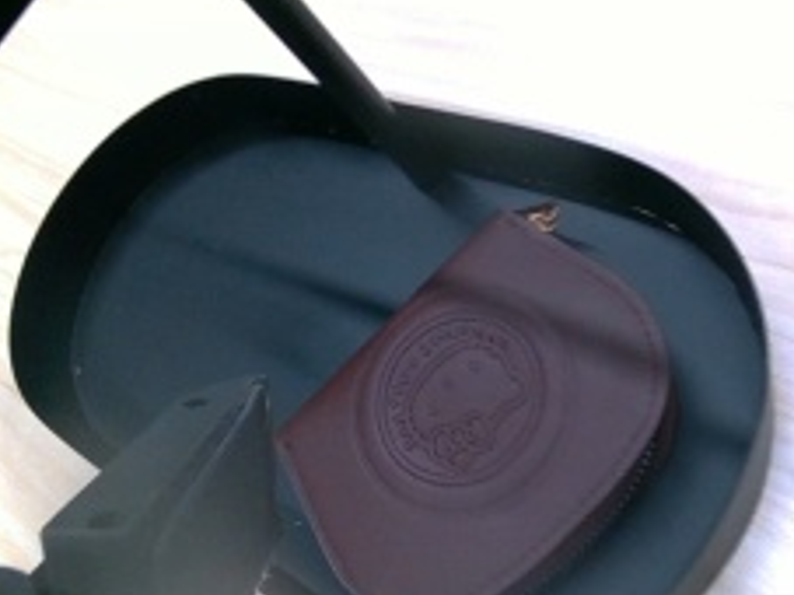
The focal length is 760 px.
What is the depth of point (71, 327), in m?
0.317
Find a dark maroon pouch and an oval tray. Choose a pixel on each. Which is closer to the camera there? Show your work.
Dark maroon pouch: at (484, 456), depth ~ 19.1 cm
Oval tray: at (89, 232), depth ~ 32.1 cm
Compare the depths: 19.1 < 32.1
Closer: dark maroon pouch
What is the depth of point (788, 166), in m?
0.220
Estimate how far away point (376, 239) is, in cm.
26.9
